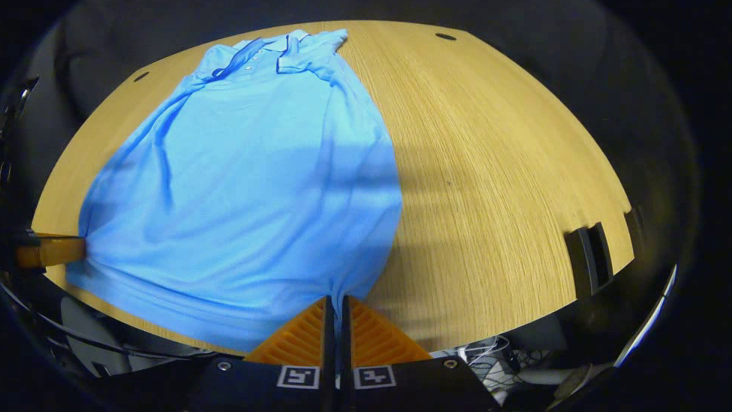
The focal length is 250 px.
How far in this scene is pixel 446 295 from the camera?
13.7 centimetres

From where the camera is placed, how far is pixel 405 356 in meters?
0.08

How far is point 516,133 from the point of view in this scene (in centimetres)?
22.5

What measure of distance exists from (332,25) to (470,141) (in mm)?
504

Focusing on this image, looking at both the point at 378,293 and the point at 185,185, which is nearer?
the point at 378,293

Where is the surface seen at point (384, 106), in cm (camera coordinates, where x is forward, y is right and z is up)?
(22.8, 2.1, 11.4)

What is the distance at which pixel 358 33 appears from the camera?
1.253 ft

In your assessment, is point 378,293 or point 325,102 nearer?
point 378,293

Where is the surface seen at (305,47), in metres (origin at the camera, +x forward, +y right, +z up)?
(0.305, -0.089, 0.296)

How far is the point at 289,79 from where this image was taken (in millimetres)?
249

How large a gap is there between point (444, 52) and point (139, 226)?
0.53 m

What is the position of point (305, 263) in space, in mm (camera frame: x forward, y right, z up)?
(140, -36, -40)

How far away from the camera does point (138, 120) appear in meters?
0.22

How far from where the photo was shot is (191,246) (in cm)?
13.4

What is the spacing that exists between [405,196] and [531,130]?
8.38 inches

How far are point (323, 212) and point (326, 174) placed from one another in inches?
1.39

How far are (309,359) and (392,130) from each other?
20.2 cm

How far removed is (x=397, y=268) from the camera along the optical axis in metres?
0.14

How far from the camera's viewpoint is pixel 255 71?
264mm

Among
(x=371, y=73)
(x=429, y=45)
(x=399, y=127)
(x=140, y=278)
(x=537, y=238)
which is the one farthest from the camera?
(x=429, y=45)

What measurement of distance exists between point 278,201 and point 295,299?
0.252ft

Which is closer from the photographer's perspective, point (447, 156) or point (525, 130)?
point (447, 156)

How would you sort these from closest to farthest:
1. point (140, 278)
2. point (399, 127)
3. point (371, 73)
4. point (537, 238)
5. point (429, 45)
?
point (140, 278)
point (537, 238)
point (399, 127)
point (371, 73)
point (429, 45)
